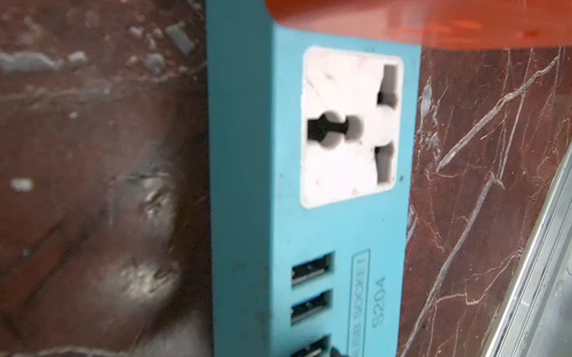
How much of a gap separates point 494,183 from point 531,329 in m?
0.155

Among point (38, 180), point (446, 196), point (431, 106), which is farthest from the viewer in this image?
point (446, 196)

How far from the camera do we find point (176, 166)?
99 millimetres

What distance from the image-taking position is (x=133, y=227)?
0.315ft

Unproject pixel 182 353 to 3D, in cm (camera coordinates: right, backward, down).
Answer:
(-2.9, -11.1, 4.6)

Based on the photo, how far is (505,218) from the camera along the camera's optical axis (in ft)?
0.737

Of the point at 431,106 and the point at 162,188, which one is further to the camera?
the point at 431,106

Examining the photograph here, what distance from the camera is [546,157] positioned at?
248 mm

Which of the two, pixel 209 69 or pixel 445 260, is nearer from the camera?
pixel 209 69

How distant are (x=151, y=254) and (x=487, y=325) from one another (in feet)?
0.757

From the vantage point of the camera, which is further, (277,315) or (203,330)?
(203,330)

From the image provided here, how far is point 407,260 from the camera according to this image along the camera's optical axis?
16.9 centimetres

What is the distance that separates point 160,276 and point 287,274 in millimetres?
37

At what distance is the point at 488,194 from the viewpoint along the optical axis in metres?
0.204

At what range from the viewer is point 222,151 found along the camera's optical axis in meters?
0.094

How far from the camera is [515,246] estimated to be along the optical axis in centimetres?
24.3

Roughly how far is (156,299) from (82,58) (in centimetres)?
5.8

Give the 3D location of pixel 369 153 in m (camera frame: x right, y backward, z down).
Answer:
(0.022, -0.093, -0.006)

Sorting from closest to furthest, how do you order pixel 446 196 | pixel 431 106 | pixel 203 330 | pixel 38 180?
pixel 38 180
pixel 203 330
pixel 431 106
pixel 446 196

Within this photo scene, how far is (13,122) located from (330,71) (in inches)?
2.53

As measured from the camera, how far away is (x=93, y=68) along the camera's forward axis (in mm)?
84

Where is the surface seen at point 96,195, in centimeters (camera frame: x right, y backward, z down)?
(-4.2, -9.0, 0.3)

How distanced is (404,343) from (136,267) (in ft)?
0.450
